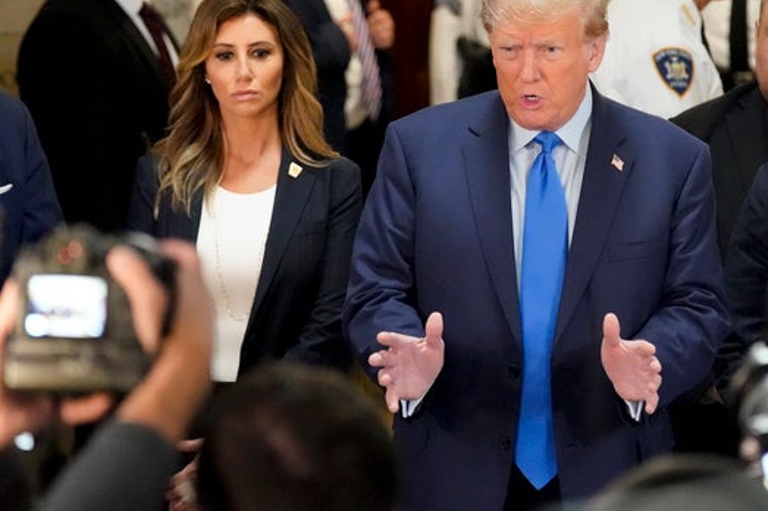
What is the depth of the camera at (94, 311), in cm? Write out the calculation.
Opposite edges: (19, 313), (175, 313)
Actual size ≈ 17.5 cm
Size in pixels = 175 − 19 = 156 px
Focal length ≈ 3860 px
Distance = focal length × actual size / size in pixels = 3860 × 17.5 / 156 = 433.0 cm
